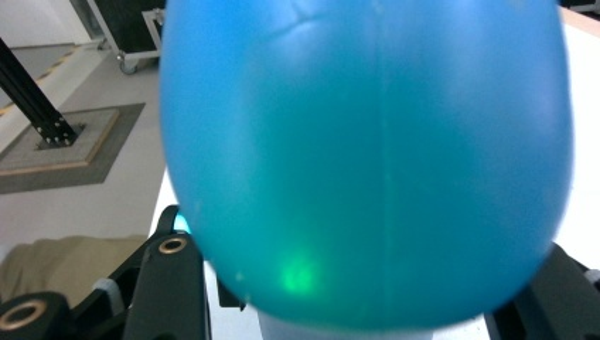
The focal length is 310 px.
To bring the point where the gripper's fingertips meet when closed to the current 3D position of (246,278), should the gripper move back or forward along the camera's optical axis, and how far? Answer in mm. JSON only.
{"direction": "back", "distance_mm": 52}

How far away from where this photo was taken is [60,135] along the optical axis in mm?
1392

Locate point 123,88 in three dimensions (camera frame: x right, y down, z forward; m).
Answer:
(-1.048, -0.484, 1.826)

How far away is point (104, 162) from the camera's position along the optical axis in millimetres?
1328

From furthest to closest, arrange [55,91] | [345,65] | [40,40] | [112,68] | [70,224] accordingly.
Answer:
[40,40] → [112,68] → [55,91] → [70,224] → [345,65]

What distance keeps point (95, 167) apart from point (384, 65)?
5.031ft

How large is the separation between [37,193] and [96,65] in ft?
4.16

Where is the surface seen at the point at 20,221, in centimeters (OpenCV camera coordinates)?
(-101.9, 19.0, 111.7)

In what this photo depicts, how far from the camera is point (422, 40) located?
5.4 centimetres

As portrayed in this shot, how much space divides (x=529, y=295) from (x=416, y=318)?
23 millimetres

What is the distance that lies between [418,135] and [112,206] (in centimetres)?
130.5

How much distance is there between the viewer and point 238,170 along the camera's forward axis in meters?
0.06

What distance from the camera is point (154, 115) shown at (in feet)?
5.18

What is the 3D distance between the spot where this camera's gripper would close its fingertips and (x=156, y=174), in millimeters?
1271

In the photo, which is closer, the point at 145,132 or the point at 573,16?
the point at 573,16

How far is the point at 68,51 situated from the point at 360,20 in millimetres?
3027

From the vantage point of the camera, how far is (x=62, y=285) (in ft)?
1.03

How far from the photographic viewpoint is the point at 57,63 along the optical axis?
2.17 metres

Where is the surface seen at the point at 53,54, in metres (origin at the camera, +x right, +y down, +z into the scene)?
(-1.855, -0.866, 2.300)

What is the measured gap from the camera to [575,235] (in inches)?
7.60

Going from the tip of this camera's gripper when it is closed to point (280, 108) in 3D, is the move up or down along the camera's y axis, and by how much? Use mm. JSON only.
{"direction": "up", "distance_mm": 17}

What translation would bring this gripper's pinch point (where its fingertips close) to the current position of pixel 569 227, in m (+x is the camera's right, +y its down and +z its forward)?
(0.166, 0.031, 0.085)

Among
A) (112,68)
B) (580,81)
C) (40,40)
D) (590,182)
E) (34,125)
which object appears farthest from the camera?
(40,40)

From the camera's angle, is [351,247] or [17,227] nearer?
[351,247]

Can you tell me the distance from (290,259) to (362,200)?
0.66 inches

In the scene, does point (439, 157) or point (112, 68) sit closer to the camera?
point (439, 157)

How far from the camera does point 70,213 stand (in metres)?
1.13
